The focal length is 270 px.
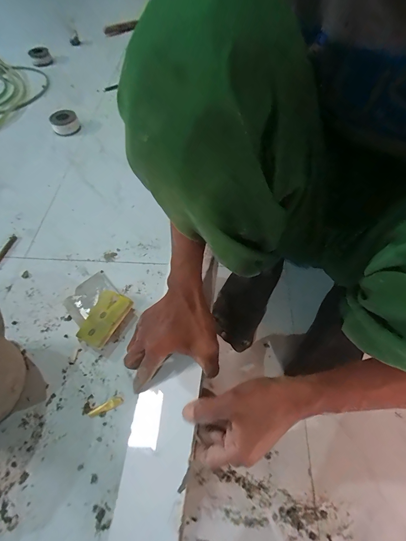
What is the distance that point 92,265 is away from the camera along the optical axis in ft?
1.976

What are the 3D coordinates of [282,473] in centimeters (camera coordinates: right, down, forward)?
(12.2, 31.1, 40.7)

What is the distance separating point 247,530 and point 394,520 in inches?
8.28

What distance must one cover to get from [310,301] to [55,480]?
1.725ft

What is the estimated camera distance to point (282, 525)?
0.377 metres

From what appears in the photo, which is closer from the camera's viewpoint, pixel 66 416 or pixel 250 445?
pixel 250 445

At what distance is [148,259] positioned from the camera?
2.025ft

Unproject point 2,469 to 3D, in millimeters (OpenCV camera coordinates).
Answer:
(-311, 309, 413)

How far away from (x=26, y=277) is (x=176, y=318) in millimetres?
421

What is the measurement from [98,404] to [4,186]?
2.214 feet

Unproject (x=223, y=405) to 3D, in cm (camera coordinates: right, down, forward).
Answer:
(2.4, 15.9, 31.2)

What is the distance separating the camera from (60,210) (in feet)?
2.396

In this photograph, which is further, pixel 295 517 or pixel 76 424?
pixel 76 424

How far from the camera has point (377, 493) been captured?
1.304 ft

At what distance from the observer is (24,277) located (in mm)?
584

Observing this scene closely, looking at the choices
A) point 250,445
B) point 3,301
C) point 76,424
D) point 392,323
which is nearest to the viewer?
point 392,323

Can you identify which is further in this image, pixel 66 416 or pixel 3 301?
pixel 3 301

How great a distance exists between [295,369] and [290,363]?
1.2cm

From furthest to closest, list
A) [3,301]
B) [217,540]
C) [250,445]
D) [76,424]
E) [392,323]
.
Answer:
[3,301]
[76,424]
[217,540]
[250,445]
[392,323]

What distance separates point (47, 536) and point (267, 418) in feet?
1.206

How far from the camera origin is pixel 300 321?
0.522m

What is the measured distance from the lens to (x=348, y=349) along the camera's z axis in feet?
1.564

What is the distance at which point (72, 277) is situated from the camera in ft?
1.926
